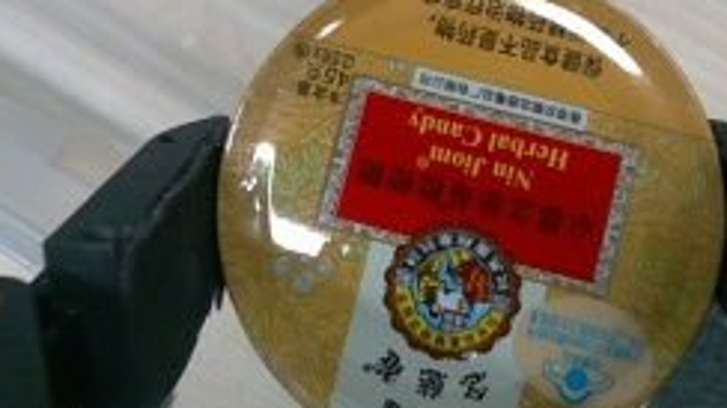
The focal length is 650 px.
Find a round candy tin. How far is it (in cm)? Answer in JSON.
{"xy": [472, 198], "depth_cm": 7.7}
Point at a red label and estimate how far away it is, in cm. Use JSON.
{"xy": [445, 168], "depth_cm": 7.7}
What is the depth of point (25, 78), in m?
0.253
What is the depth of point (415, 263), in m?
0.076
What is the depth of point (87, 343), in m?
0.062
